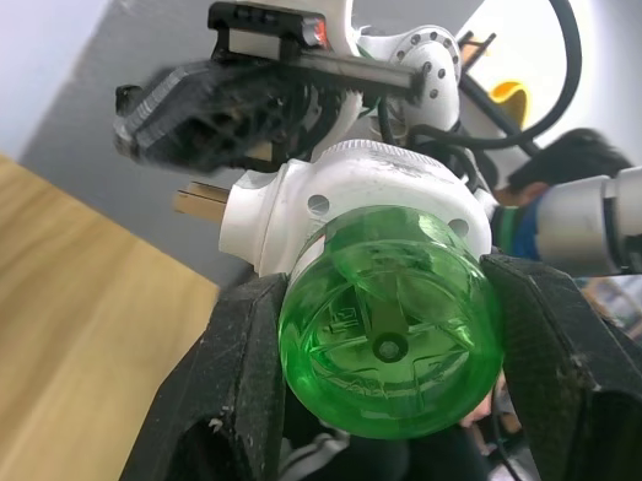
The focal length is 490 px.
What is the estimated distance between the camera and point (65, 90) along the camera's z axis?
606mm

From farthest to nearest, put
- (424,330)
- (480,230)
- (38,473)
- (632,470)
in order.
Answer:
(38,473)
(480,230)
(424,330)
(632,470)

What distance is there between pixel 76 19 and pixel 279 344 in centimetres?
57.4

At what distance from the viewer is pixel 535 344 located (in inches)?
2.95

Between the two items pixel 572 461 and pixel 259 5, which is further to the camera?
pixel 259 5

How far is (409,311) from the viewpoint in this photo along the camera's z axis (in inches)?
3.46

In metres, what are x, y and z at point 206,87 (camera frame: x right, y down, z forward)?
(-0.030, -0.040, 0.127)

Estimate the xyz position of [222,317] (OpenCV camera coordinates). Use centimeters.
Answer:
(-1.7, 1.3, 8.3)

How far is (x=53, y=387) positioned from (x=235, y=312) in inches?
12.27

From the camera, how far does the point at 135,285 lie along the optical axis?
46.6 centimetres

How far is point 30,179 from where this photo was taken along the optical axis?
1.586 ft

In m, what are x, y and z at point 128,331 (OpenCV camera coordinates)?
(-0.163, 0.077, 0.413)

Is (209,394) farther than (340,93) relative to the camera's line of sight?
No

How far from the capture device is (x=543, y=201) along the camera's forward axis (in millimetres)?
300

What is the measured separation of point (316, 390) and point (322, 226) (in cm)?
4.1

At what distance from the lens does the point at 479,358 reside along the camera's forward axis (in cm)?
8.7

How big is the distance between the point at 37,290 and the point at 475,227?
0.379 metres

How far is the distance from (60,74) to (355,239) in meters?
0.613

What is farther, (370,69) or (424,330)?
(370,69)

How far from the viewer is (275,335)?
9.1 centimetres

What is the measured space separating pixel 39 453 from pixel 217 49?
0.880 feet

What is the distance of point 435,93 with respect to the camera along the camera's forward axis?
11.46 inches

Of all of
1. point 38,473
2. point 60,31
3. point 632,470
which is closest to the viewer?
point 632,470
